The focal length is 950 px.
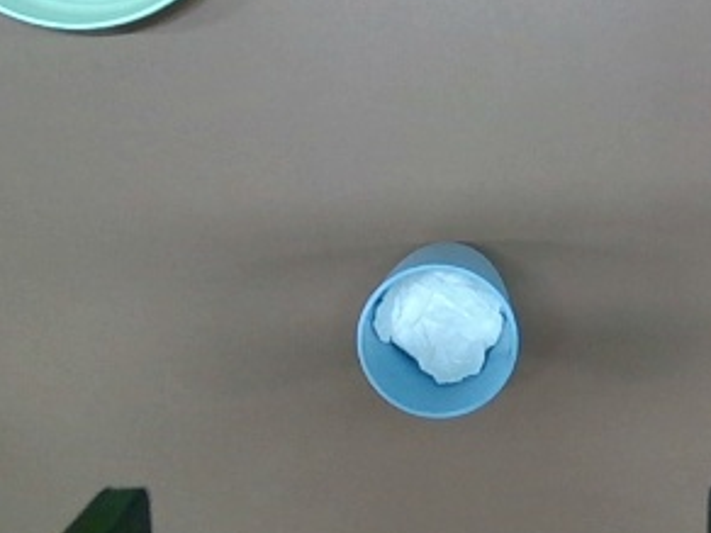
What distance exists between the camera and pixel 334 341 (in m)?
0.59

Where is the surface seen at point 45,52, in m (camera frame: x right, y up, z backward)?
(-0.179, 0.126, -0.568)

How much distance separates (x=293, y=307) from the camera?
0.58m

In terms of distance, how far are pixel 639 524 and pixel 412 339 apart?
20.4 centimetres

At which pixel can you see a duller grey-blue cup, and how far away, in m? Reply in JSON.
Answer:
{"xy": [441, 332], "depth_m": 0.503}

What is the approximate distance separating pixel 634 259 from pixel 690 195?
5.0 cm

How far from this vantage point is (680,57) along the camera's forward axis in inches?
20.16

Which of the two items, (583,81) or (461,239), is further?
(461,239)

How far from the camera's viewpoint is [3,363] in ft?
2.04

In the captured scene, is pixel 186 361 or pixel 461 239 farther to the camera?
pixel 186 361

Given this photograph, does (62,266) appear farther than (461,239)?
Yes

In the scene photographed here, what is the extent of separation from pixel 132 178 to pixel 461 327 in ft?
0.72

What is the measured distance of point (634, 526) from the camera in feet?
1.93

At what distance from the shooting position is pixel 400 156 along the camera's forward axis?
551 millimetres

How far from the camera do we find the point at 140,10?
1.758 feet

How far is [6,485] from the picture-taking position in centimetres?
64.1

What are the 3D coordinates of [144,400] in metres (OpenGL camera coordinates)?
(-0.125, -0.079, -0.613)

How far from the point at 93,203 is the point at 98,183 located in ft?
0.04
